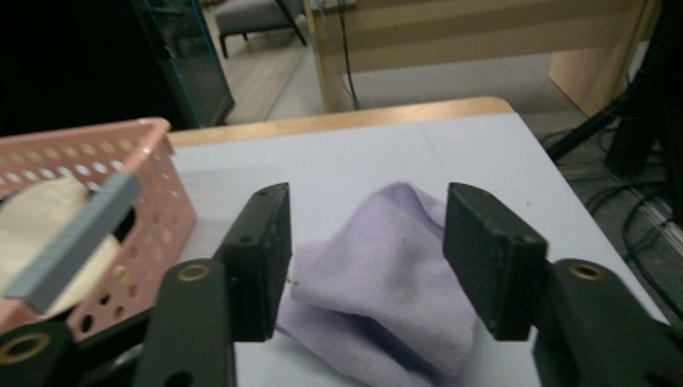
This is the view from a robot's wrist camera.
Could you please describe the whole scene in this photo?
A crumpled lilac cloth lies on a pale tabletop, between the dark fingers of a gripper. To the left is a plastic basket with holes in its sides, holding some items. Behind the table are wooden furniture, a grey seat and some cables on the floor.
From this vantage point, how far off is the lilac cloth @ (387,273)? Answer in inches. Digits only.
6.2
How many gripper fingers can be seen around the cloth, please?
Two fingers
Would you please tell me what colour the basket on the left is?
The basket is pink.
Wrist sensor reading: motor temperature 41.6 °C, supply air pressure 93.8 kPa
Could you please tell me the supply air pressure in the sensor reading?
The supply air pressure is 93.8 kPa.
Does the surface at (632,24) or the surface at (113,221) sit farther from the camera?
surface at (632,24)
